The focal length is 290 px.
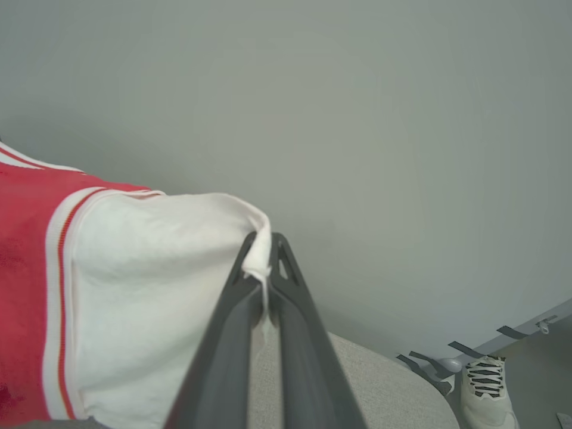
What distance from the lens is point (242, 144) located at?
450 millimetres

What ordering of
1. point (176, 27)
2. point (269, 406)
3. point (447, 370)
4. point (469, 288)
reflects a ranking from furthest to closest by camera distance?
point (447, 370), point (469, 288), point (176, 27), point (269, 406)

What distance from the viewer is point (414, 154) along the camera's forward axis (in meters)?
0.391

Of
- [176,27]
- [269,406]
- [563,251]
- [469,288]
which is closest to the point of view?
[269,406]

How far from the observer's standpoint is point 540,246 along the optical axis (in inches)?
16.61

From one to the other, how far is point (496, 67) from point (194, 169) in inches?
16.95

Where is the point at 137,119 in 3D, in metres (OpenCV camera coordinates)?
(-0.254, -0.164, 0.480)

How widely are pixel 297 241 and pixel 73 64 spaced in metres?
0.490

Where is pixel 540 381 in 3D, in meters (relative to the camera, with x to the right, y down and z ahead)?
(0.868, 0.572, 1.054)

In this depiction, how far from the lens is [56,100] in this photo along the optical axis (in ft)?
1.674

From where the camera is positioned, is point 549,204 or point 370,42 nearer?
point 370,42

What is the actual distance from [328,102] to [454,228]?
0.828 feet

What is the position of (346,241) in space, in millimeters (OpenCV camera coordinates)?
(101, 45, 508)

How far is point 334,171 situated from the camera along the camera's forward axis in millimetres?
436

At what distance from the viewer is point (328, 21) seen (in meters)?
0.327

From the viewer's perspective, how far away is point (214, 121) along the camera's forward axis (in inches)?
17.32

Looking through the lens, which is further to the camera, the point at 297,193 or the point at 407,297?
the point at 407,297

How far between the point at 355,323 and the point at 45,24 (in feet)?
2.581

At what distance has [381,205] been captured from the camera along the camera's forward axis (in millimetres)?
450

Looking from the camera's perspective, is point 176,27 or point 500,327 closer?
point 176,27

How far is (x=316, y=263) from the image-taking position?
22.08 inches

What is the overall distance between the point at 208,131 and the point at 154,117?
102mm

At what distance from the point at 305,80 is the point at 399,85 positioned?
0.109 metres
